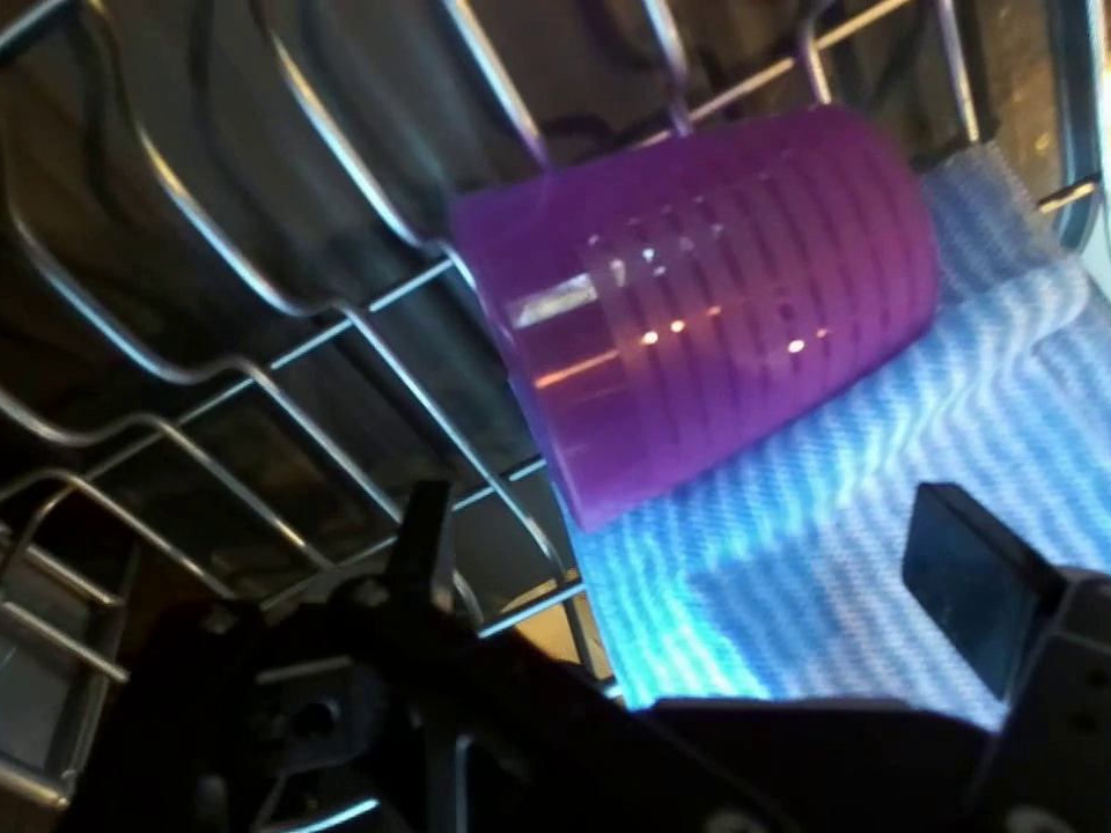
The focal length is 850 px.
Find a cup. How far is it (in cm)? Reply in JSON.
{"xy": [709, 301], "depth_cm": 15.6}
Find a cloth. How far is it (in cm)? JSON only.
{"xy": [812, 602], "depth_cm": 18.3}
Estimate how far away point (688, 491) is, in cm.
18.0
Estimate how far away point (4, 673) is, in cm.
20.9
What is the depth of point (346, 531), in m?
0.274
